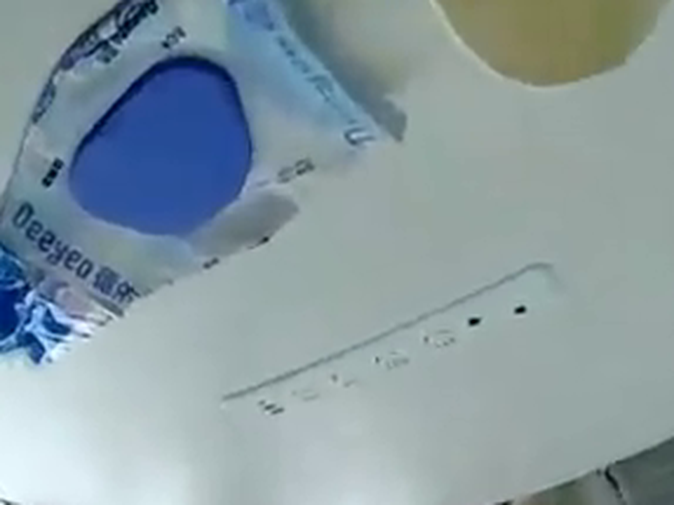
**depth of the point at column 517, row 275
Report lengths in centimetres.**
approx. 30.1 cm

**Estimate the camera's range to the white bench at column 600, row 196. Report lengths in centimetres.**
approx. 25.3 cm

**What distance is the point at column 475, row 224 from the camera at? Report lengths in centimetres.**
approx. 26.7 cm

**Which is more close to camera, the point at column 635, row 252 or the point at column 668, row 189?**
the point at column 668, row 189

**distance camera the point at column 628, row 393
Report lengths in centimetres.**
approx. 46.5 cm

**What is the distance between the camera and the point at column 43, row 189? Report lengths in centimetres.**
approx. 23.3 cm

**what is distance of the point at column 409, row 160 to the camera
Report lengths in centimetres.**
approx. 23.4 cm

